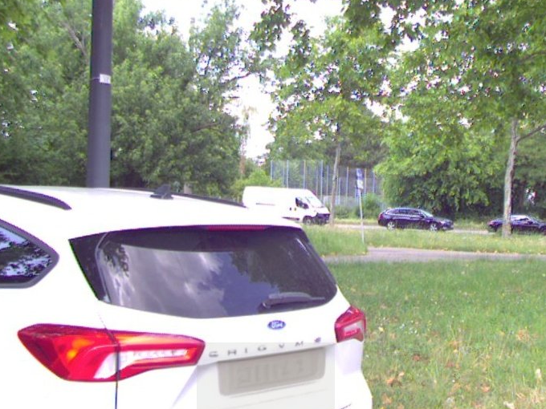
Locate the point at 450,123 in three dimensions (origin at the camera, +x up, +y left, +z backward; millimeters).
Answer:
(3458, -7914, -35429)

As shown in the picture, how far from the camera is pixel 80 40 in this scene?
94.3 feet

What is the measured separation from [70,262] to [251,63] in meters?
24.9

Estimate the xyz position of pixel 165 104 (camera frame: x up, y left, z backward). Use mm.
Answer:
(3014, 3401, -25145)

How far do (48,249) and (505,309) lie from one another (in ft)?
24.0

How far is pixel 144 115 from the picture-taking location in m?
25.9

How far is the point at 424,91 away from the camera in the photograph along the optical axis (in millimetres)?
40295

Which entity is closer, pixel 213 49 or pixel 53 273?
pixel 53 273

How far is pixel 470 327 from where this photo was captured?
826 centimetres

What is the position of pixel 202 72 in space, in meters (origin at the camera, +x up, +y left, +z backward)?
(4.52, 2.52, -28.46)

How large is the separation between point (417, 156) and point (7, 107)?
46.8 meters

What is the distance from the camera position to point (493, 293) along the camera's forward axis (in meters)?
10.8

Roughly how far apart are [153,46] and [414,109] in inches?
594

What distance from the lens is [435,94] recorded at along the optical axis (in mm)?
35299

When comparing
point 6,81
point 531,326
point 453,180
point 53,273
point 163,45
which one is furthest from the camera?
point 453,180

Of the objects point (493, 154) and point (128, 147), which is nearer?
point (128, 147)

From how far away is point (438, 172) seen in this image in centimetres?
6364

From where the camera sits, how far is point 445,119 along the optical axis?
113 feet

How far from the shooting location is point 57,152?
2452 cm

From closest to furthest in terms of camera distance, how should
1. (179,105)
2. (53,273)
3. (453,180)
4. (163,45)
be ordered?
(53,273) → (179,105) → (163,45) → (453,180)

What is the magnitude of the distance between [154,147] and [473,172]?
43.7 metres

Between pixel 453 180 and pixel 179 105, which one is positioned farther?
pixel 453 180

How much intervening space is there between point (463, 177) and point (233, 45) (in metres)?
39.7
